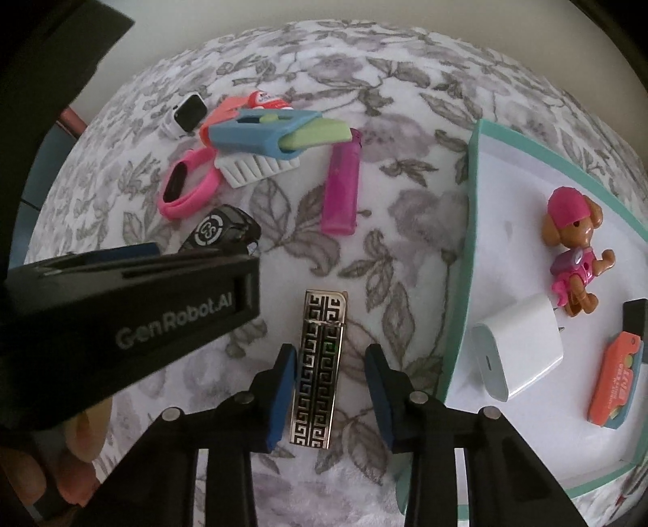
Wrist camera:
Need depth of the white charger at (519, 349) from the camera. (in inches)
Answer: About 3.4 in.
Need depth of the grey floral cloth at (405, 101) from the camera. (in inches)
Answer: About 6.2 in.
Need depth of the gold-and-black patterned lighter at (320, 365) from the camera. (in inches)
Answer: About 4.5 in.
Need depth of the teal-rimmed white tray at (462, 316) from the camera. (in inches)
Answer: About 3.9 in.
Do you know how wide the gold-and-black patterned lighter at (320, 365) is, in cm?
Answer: Around 1.8 cm across.
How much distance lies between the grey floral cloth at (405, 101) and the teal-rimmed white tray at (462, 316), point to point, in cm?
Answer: Close to 17.6 cm.
